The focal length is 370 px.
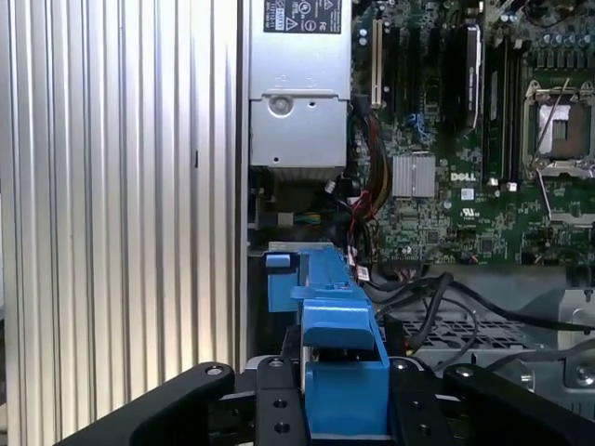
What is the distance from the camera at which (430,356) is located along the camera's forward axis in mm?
314

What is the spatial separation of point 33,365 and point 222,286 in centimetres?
22.4

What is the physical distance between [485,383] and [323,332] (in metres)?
0.05

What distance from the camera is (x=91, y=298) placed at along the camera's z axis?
1.314 feet

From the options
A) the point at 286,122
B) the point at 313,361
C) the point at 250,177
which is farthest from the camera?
the point at 250,177

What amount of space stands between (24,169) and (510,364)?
0.50 m

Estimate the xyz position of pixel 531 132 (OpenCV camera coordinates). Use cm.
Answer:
(24.7, -10.1, 38.4)

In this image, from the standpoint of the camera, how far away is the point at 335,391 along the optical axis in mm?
103

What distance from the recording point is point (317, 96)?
237 mm

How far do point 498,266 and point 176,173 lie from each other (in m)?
0.37

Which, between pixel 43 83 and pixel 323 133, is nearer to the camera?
pixel 323 133

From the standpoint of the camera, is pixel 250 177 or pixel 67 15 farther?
pixel 67 15

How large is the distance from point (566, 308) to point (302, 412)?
0.32 metres

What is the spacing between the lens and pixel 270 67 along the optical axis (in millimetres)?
235

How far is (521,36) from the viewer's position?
0.38 meters

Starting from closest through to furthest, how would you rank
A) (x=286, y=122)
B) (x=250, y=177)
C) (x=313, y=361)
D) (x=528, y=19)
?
(x=313, y=361), (x=286, y=122), (x=250, y=177), (x=528, y=19)

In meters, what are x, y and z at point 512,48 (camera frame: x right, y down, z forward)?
(0.218, -0.181, 0.368)

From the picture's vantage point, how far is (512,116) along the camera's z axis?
0.37 meters

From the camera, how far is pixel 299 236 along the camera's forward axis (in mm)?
321

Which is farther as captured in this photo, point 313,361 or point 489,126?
point 489,126

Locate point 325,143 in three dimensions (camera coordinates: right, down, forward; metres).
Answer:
(0.019, -0.055, 0.239)

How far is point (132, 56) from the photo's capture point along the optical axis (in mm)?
393

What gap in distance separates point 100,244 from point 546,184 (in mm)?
483
